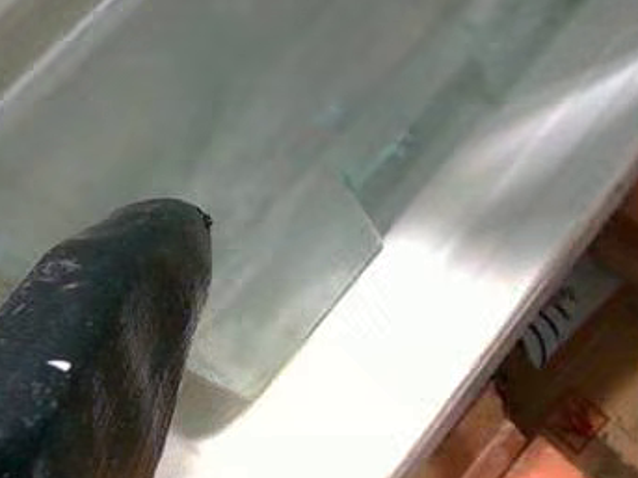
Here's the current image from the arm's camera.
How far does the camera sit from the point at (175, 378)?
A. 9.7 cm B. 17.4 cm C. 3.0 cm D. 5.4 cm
A.
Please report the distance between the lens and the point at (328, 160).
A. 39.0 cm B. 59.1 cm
A.
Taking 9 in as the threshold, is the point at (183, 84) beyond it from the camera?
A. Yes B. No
A.
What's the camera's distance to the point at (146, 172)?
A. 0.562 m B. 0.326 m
B.
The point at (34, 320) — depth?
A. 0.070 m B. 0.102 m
A.
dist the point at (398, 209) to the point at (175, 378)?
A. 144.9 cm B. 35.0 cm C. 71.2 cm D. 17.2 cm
B.
